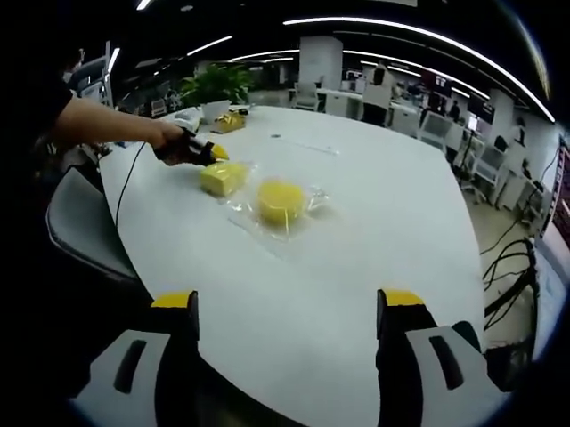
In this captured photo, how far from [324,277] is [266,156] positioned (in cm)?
39.4

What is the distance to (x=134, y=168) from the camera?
0.522 meters

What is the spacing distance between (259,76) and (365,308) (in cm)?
592.2

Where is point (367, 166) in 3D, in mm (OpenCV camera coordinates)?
(225, -123, 482)

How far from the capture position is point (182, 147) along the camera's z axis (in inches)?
14.73

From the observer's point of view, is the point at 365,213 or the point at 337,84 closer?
the point at 365,213

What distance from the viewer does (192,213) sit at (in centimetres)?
33.2

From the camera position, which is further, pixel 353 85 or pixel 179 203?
pixel 353 85

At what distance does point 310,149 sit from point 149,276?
53.1 cm

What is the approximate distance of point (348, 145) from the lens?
0.607m

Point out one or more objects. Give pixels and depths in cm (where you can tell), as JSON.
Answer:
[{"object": "grey chair", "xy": [80, 227]}, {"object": "round yellow block", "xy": [280, 201], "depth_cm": 29.8}, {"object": "white table", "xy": [374, 205], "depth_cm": 35.0}, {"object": "potted plant", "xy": [218, 84], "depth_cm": 70.1}]

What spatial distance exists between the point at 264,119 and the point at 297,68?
16.056 feet

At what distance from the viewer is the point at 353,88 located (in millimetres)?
4223

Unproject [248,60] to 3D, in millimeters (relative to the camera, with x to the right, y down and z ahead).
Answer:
(-1122, -4467, 4158)

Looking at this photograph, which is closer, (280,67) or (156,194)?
(156,194)

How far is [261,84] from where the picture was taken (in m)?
4.521

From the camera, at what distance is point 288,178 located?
0.424 m

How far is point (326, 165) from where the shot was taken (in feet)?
1.581
